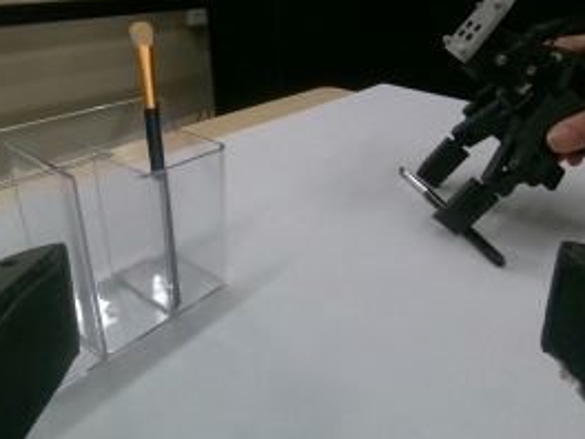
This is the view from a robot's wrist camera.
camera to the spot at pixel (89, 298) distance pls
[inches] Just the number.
8.0
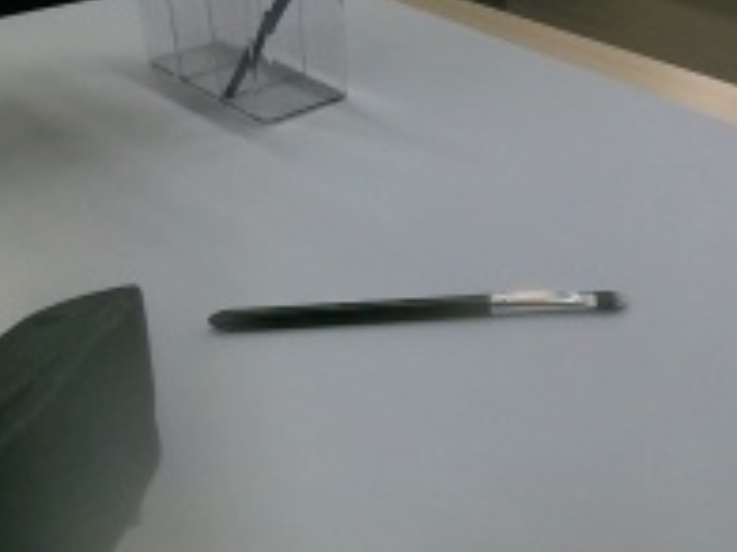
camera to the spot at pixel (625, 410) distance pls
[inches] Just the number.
10.2
